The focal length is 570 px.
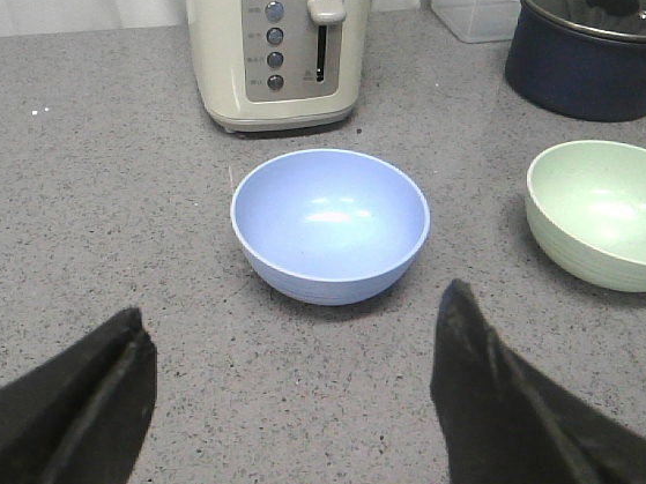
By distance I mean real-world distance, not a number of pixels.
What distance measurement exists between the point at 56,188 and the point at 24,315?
0.441ft

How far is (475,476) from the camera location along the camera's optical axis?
97 mm

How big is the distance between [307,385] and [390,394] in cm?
4.9

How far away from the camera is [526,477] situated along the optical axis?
8.3 cm

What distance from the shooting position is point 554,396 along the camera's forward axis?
0.083 meters

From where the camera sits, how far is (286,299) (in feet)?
1.292

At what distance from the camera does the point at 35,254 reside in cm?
41.4

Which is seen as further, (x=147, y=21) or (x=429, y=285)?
(x=147, y=21)

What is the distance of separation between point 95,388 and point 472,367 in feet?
0.201

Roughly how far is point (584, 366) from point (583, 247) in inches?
2.92

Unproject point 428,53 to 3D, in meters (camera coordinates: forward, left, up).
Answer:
(0.666, -0.123, 0.221)

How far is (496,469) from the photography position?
91mm

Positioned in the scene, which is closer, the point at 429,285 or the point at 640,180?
the point at 429,285

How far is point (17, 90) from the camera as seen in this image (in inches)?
22.68

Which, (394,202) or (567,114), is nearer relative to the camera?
(394,202)

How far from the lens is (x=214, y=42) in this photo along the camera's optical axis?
0.460m

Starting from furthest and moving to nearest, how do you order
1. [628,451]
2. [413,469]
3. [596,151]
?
[596,151]
[413,469]
[628,451]

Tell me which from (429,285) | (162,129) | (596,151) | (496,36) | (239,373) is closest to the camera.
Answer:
(239,373)

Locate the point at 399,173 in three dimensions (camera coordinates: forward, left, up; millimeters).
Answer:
(409, -55, 49)

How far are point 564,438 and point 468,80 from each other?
596 millimetres

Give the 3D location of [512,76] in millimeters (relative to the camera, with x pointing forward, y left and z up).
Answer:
(607, -201, 176)

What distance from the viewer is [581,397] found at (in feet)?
1.143

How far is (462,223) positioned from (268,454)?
0.239 m
